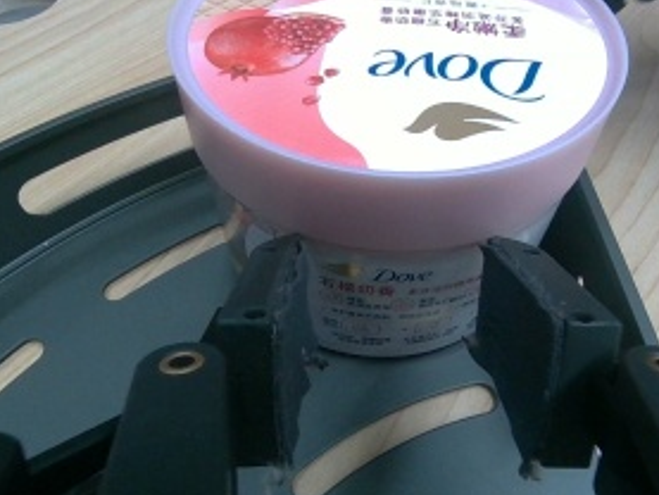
Is it the case that point (610, 465) is closer to the camera than point (96, 236)?
A: No
B: Yes
B

In this picture, how far from the camera is point (324, 327)?
A: 26 centimetres
B: 18 centimetres
C: 12 centimetres
C

Please identify which of point (293, 381) and point (72, 243) is nearest the camera.
A: point (293, 381)
B: point (72, 243)
A

What depth does the camera see point (534, 327) at?
A: 7 centimetres
B: 3 centimetres
A

In this picture, how far from the camera is point (234, 129)?
A: 9 centimetres
B: 5 centimetres
A

